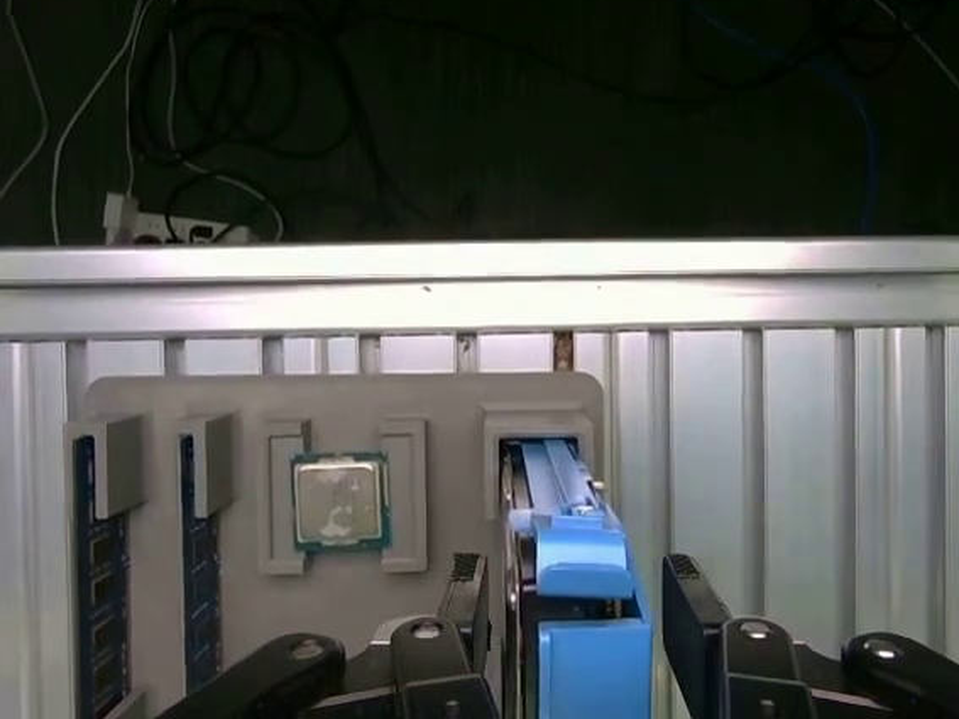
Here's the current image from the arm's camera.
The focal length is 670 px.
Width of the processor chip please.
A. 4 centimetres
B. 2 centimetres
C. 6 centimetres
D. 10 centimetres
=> A. 4 centimetres
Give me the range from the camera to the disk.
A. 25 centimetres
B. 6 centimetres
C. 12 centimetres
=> C. 12 centimetres
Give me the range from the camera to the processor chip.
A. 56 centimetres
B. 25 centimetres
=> B. 25 centimetres
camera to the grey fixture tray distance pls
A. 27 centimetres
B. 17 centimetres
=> A. 27 centimetres
